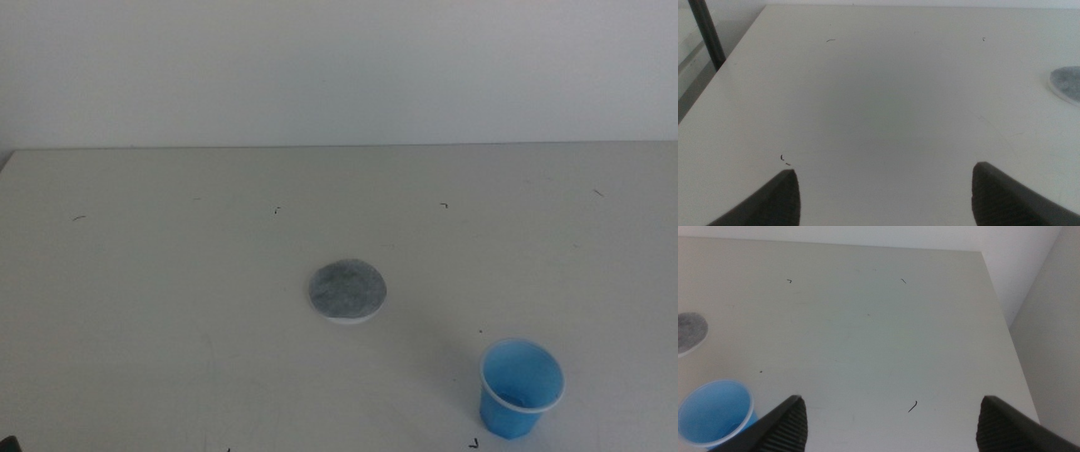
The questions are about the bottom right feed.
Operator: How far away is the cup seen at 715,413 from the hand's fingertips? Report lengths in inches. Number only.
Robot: 10.7
